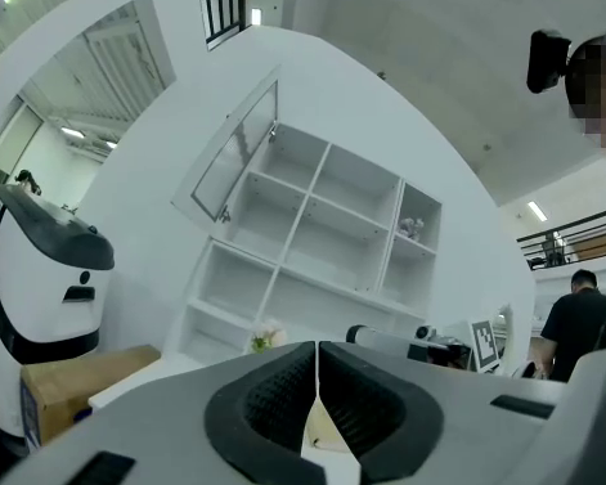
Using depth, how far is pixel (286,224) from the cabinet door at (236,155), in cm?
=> Approximately 47.1 cm.
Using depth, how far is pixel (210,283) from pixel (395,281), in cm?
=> Approximately 100.4 cm.
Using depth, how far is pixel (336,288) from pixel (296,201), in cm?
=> Approximately 44.8 cm.
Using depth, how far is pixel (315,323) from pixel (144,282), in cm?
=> Approximately 95.1 cm.
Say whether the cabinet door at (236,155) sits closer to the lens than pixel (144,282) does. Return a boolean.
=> true
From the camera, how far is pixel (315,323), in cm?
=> Maybe 95.5 cm.
